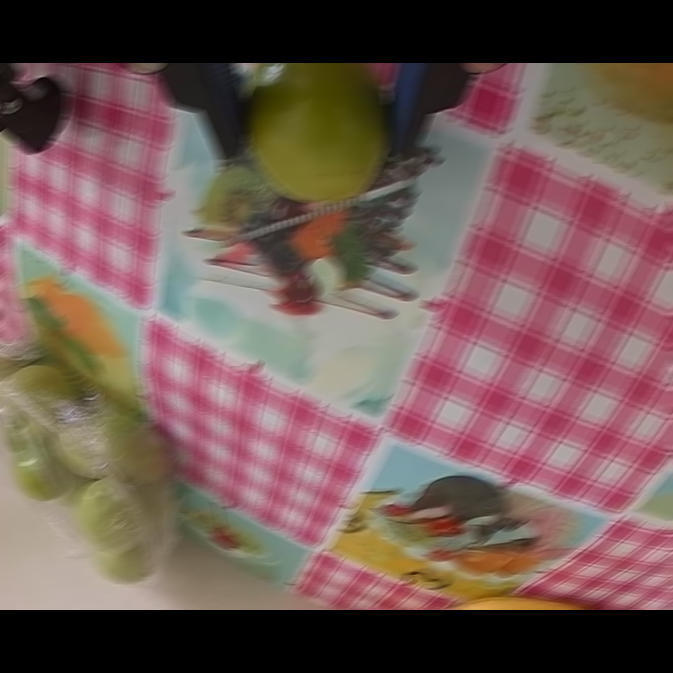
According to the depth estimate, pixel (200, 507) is 11.5 inches from the camera.
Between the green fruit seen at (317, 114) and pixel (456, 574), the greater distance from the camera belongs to pixel (456, 574).
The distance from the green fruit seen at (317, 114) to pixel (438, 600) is 11.2 inches.
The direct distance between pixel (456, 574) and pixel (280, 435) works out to 5.3 inches.
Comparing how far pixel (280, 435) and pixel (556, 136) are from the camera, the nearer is pixel (556, 136).
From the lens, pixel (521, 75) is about 4.4 inches away.
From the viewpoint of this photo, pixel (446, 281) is 6.0 inches away.
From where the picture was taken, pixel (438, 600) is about 10.1 inches away.
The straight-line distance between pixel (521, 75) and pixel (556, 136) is 0.8 inches.
